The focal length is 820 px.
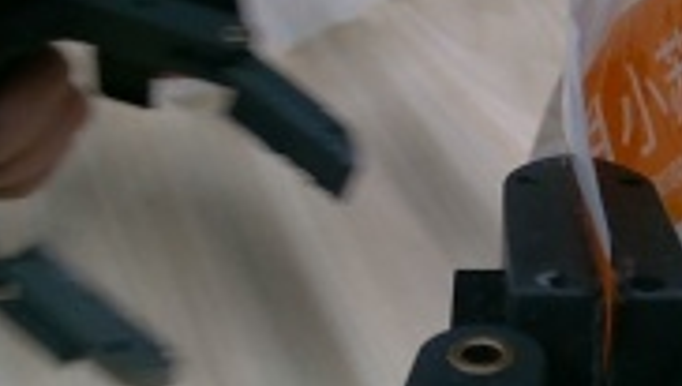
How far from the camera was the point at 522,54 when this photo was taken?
0.312m

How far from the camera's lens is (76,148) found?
357mm

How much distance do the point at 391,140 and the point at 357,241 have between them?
0.045 m

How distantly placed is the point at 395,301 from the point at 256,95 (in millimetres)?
90

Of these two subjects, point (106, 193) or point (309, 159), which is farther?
point (106, 193)

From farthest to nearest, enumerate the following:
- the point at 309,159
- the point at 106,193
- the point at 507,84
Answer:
the point at 106,193
the point at 507,84
the point at 309,159

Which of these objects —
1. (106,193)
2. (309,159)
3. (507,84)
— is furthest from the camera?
(106,193)

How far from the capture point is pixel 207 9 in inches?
8.89

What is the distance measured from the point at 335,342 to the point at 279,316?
23 mm

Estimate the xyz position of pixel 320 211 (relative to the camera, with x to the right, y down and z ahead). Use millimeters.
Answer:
(-6, 7, 299)

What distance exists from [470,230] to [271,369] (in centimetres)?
7.8

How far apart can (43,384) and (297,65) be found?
0.496ft

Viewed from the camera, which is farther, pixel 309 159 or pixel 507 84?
pixel 507 84

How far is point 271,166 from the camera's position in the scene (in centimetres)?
31.8

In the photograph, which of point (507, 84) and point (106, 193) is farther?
point (106, 193)

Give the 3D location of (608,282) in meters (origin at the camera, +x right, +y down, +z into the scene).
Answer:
(0.026, 0.009, 0.076)

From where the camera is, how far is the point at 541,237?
86 mm

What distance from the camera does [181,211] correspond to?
0.319 meters

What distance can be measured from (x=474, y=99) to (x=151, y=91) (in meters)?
0.122

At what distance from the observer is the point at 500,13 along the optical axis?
1.078ft

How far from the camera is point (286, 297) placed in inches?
11.10

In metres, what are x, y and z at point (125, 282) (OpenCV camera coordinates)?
(-0.074, 0.032, 0.307)

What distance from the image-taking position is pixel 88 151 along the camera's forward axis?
354mm
